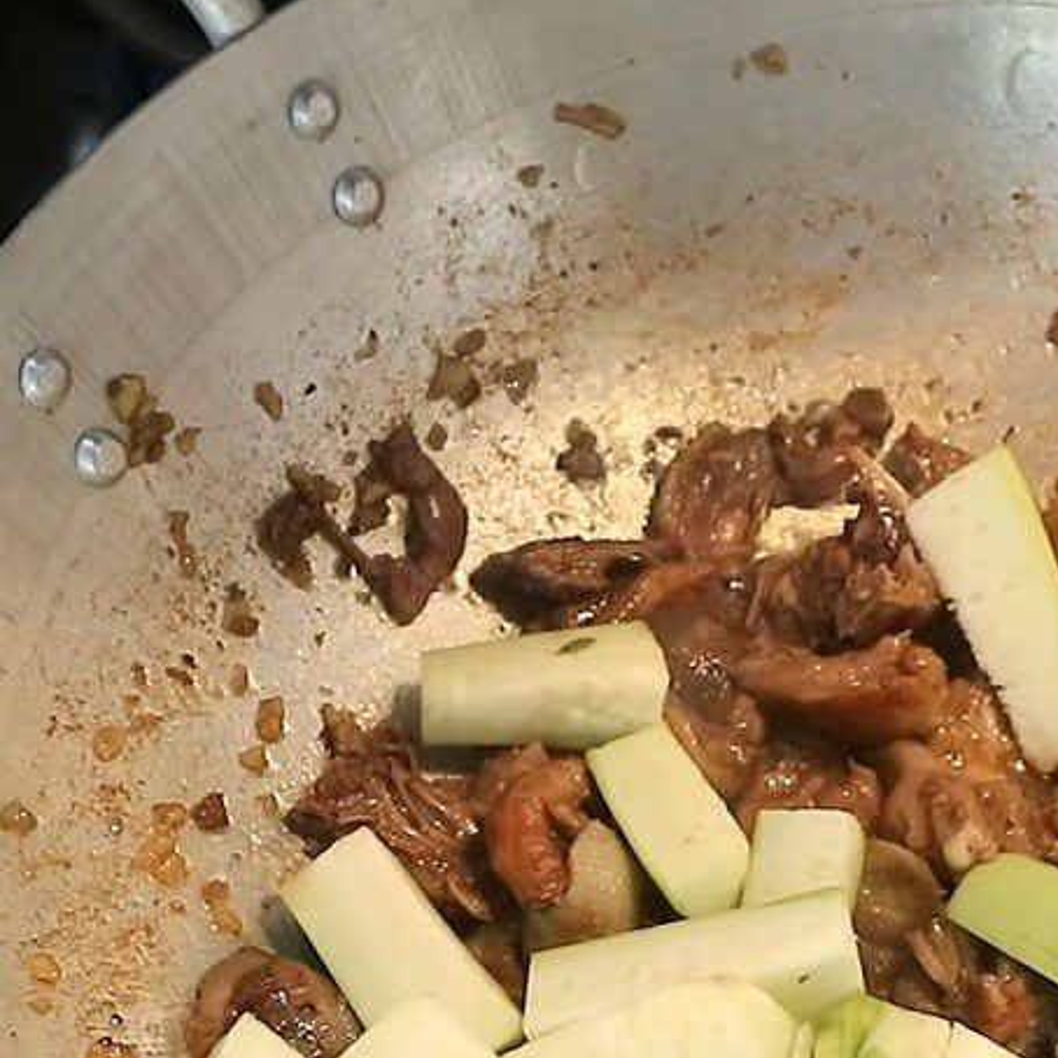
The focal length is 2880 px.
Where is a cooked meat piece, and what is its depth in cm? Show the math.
Location: (397, 812)
Edges: (325, 749), (497, 903)
Size in pixels = √((497 - 325)² + (903 - 749)²) = 231 px
Real size ≈ 4.5 cm
Distance from the camera = focal length · real size / size in pixels = 2880 · 4.5 / 231 = 56.1 cm
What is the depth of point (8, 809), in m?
0.521
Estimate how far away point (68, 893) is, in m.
0.529
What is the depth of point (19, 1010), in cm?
51.1
